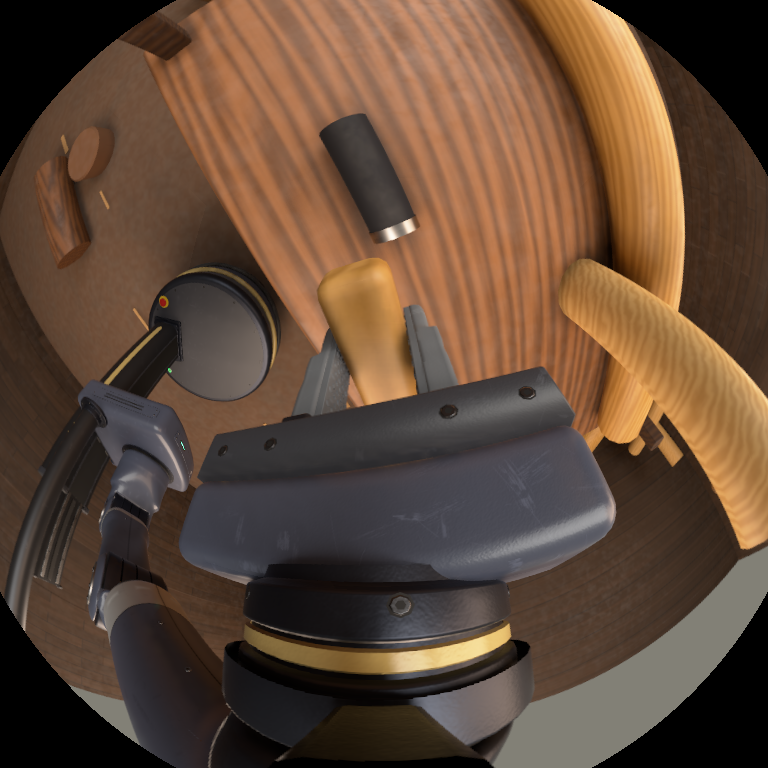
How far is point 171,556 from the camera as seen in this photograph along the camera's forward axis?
4.404 ft

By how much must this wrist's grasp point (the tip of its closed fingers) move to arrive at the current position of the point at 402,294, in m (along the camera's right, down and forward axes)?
(0.037, -0.127, 0.295)

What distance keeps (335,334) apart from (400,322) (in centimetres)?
3.1

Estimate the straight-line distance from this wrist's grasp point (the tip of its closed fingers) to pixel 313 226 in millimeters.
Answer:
317

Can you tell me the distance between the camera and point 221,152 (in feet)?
0.798

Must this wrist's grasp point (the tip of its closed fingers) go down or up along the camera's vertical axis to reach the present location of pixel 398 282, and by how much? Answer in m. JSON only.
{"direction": "up", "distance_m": 0.144}

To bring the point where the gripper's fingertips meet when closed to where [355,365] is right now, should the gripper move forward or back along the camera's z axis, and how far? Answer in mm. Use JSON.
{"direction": "back", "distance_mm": 23}

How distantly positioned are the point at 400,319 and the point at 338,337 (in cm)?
3.0

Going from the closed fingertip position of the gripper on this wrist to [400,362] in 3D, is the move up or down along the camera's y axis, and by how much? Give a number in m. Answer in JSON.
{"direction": "down", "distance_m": 0.022}

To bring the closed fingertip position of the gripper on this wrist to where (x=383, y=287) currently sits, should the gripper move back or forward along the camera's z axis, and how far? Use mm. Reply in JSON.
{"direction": "back", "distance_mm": 48}

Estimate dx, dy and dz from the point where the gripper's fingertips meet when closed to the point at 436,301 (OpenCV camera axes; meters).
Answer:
(0.101, -0.120, 0.309)

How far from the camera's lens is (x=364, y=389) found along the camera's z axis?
0.460 ft

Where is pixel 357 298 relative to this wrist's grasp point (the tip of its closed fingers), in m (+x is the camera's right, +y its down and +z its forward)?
(-0.007, -0.004, -0.046)

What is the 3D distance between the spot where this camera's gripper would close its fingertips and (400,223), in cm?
24.1

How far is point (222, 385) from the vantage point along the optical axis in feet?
3.169

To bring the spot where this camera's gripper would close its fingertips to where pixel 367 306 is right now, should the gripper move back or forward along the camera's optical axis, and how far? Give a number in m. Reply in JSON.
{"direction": "back", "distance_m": 0.044}

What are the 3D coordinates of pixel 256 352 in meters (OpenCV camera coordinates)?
(-0.473, -0.117, 0.894)

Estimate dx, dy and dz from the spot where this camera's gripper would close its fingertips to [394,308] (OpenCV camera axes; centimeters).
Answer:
(0.9, -0.1, -4.0)

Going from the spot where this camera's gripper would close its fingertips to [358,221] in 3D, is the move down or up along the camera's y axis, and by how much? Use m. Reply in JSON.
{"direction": "up", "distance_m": 0.224}

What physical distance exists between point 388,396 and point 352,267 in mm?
70
